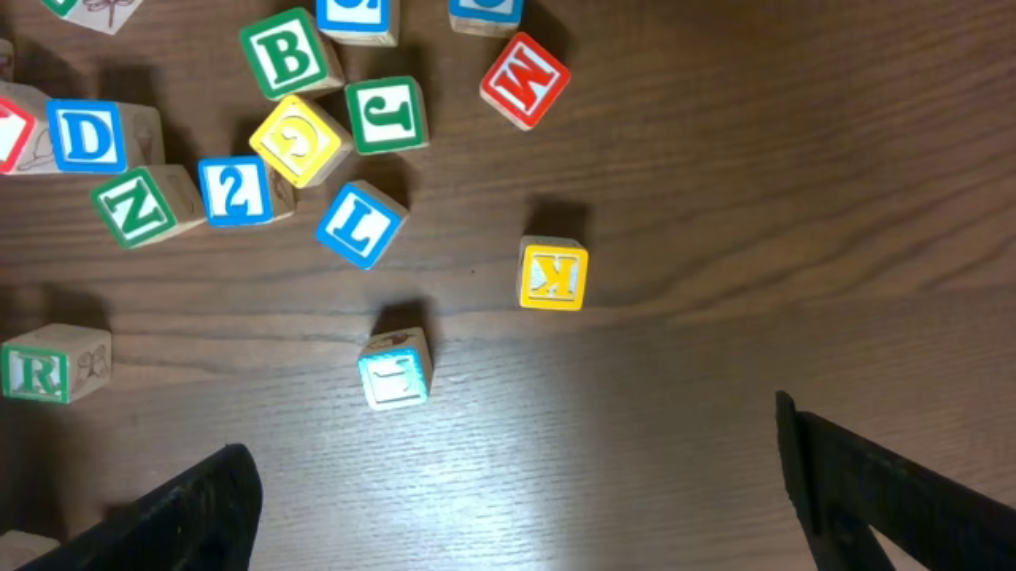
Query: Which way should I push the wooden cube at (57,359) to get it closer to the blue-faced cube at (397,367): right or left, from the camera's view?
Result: right
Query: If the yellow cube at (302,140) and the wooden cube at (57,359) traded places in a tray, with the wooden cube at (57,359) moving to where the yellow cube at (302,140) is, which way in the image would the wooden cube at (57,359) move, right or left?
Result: right
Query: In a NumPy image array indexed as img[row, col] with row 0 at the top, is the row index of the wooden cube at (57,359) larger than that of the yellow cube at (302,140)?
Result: yes
